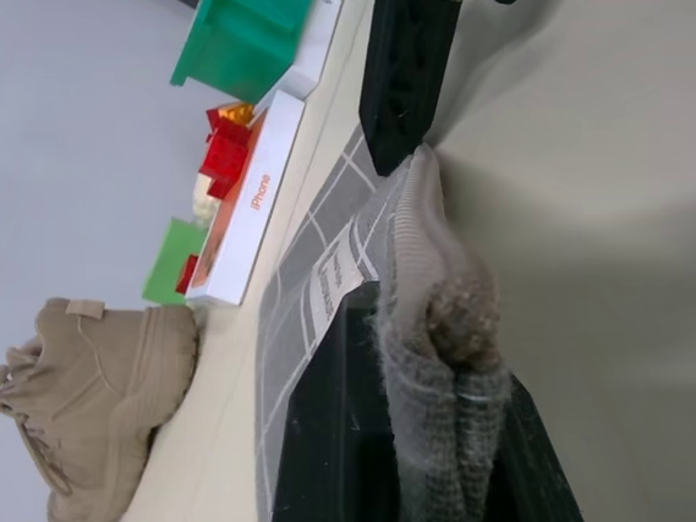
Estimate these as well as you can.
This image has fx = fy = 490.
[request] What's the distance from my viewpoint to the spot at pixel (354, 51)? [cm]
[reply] The camera is separated from the spot at pixel (354, 51) by 33.7 cm.
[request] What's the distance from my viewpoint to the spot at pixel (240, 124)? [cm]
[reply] The camera is separated from the spot at pixel (240, 124) by 43.5 cm.
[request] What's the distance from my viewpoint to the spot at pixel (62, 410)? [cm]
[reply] The camera is separated from the spot at pixel (62, 410) by 38.9 cm.
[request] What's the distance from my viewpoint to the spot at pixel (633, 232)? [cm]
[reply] The camera is separated from the spot at pixel (633, 232) by 10.2 cm.
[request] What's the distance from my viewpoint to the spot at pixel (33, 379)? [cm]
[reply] The camera is separated from the spot at pixel (33, 379) by 37.6 cm.
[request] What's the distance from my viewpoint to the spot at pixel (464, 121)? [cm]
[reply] The camera is separated from the spot at pixel (464, 121) by 17.6 cm.
